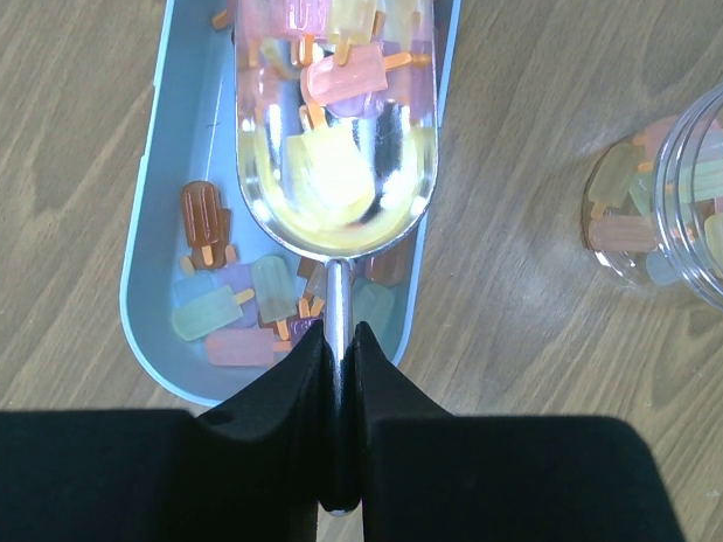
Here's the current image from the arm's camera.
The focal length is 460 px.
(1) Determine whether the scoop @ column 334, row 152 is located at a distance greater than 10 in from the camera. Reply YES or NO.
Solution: NO
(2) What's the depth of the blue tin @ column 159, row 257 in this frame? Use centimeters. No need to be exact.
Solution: It's 18 cm away.
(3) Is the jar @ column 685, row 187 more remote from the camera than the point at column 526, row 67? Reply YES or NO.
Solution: NO
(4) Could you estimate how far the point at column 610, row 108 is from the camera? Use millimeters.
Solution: It's 202 mm away.
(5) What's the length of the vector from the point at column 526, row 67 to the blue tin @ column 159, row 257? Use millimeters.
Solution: 176 mm
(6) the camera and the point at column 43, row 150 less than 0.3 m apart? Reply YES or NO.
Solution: YES
